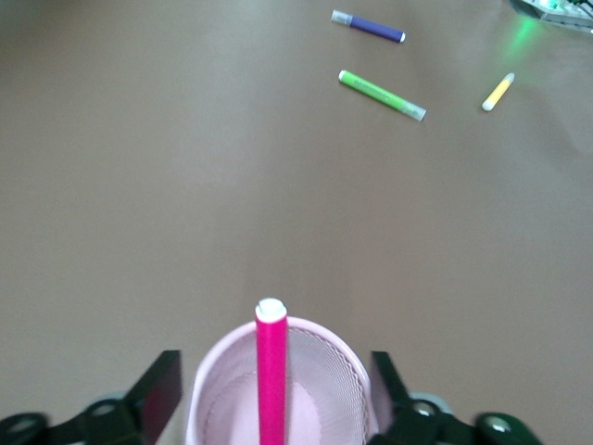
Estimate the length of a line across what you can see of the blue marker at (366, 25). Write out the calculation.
Real size ≈ 13.1 cm
Edges: (332, 14), (404, 38)
Apparent size = √((404 - 332)² + (38 - 14)²) = 76 px
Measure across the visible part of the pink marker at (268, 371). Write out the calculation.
Real size ≈ 1.5 cm
Edges: (258, 371), (285, 371)
Apparent size = 285 - 258 = 27 px
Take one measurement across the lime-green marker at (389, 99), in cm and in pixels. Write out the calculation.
Real size ≈ 13.1 cm
Edges: (339, 74), (423, 116)
Apparent size = √((423 - 339)² + (116 - 74)²) = 94 px
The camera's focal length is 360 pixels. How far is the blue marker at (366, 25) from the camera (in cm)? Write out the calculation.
Distance = focal length · real size / apparent size = 360 · 13.1 / 76 = 62.1 cm
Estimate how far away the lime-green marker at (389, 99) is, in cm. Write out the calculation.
Distance = focal length · real size / apparent size = 360 · 13.1 / 94 = 50.2 cm
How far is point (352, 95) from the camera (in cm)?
49.9
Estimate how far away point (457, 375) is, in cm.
28.7
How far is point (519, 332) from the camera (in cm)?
32.2
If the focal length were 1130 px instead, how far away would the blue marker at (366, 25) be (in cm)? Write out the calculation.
Distance = focal length · real size / apparent size = 1130 · 13.1 / 76 = 194.8 cm
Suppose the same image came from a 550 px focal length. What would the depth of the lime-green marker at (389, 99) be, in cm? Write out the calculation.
Distance = focal length · real size / apparent size = 550 · 13.1 / 94 = 76.6 cm
